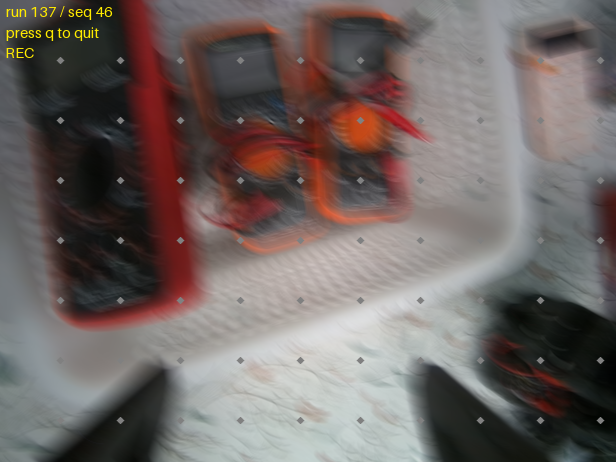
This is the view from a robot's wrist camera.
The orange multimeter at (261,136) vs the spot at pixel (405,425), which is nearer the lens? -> the orange multimeter at (261,136)
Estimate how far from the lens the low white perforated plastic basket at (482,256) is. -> 21.6 centimetres
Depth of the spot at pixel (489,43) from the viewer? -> 20.0 centimetres
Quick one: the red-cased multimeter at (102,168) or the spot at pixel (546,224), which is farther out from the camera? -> the spot at pixel (546,224)
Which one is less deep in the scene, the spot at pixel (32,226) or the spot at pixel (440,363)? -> the spot at pixel (32,226)
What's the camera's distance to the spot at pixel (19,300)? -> 13.1 centimetres
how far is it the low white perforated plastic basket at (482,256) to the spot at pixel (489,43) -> 15.0 centimetres
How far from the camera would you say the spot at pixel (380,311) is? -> 18.0 centimetres
